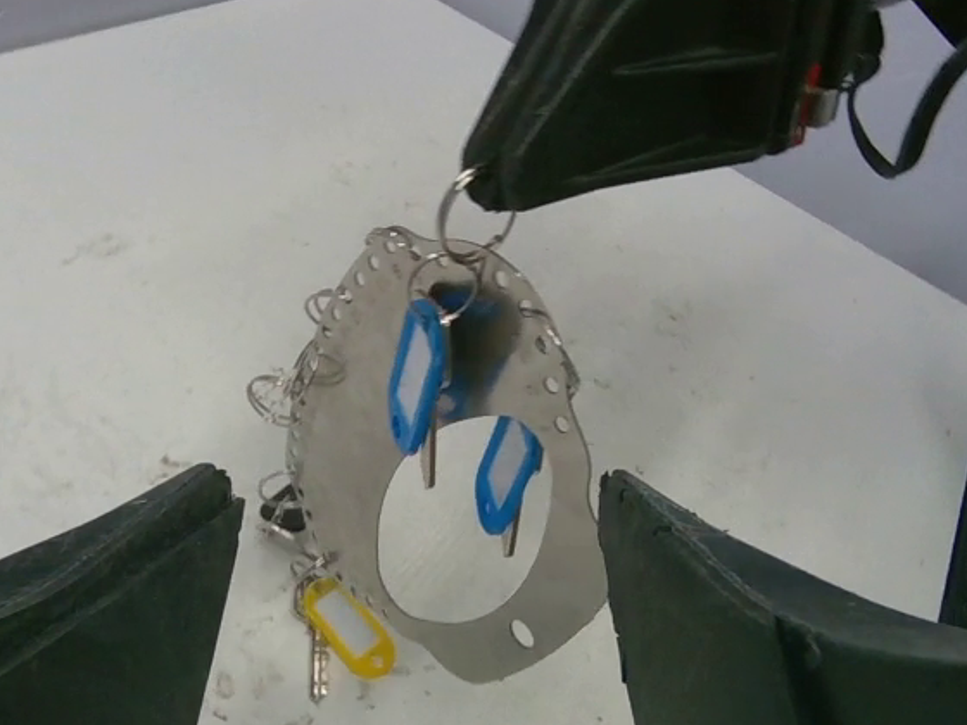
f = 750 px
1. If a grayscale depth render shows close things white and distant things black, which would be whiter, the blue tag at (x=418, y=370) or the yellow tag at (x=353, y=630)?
the blue tag
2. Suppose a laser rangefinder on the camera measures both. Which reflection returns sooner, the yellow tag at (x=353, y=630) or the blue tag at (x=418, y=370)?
the blue tag
